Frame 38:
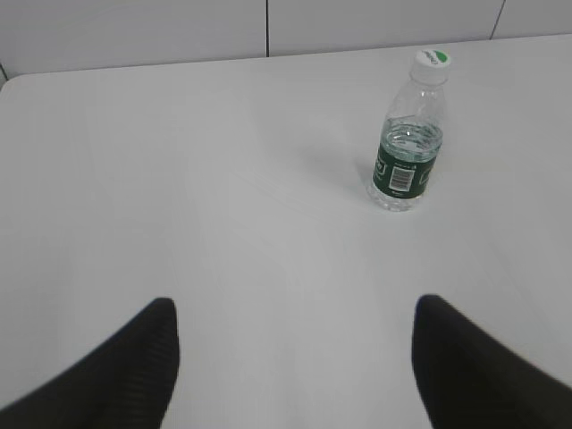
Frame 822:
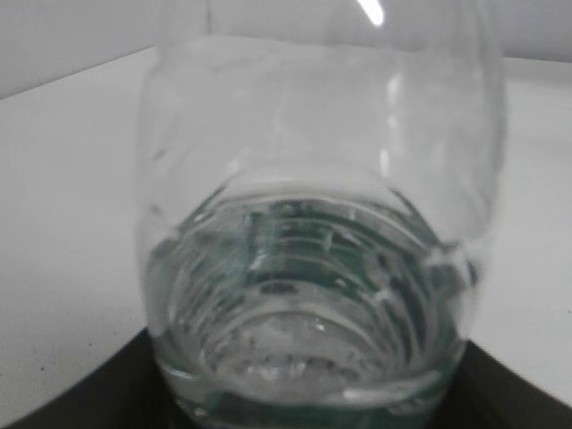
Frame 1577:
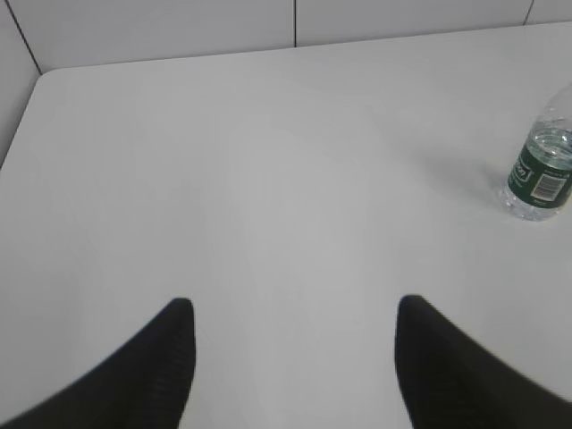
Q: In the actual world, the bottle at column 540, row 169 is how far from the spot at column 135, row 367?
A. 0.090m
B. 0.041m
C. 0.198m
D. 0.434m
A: D
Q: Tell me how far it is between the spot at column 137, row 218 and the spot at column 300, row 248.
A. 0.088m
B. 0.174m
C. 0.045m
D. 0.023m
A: B
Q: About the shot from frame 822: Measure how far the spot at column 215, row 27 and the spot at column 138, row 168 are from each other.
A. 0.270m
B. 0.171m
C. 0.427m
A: A
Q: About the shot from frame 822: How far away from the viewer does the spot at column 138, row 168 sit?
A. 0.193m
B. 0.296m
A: B
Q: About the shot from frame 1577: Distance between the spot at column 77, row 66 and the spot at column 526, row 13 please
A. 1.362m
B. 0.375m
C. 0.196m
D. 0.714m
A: D
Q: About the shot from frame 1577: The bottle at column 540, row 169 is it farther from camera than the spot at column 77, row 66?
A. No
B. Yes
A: A
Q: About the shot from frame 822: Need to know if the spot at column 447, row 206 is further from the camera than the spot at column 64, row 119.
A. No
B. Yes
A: A
